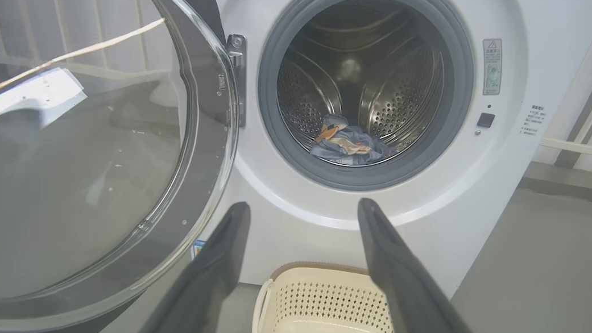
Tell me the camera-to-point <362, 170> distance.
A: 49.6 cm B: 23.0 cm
A
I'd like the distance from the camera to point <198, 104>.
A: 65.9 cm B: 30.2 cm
B
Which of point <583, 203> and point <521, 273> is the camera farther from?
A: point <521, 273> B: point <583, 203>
B
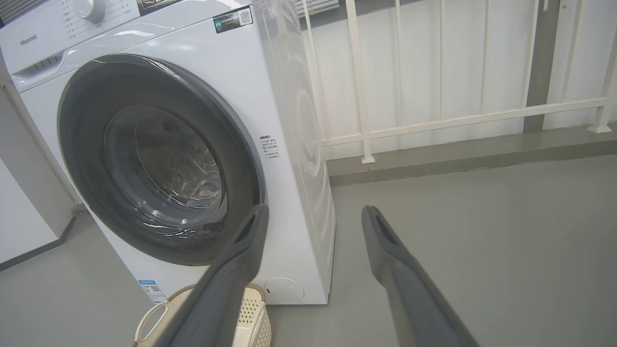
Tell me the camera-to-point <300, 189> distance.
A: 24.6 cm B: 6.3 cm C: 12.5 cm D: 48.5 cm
D
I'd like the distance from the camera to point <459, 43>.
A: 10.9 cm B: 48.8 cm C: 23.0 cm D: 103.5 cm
D
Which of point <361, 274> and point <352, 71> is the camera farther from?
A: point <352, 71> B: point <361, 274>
A
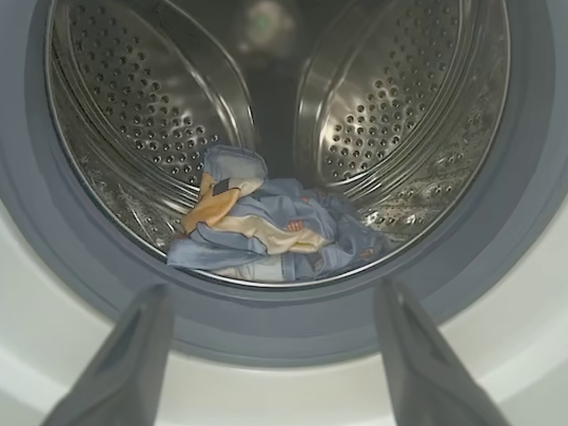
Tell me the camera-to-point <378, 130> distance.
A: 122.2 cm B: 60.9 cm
B
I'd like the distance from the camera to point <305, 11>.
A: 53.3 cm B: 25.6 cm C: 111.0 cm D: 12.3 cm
A
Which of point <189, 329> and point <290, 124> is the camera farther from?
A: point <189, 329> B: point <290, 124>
B
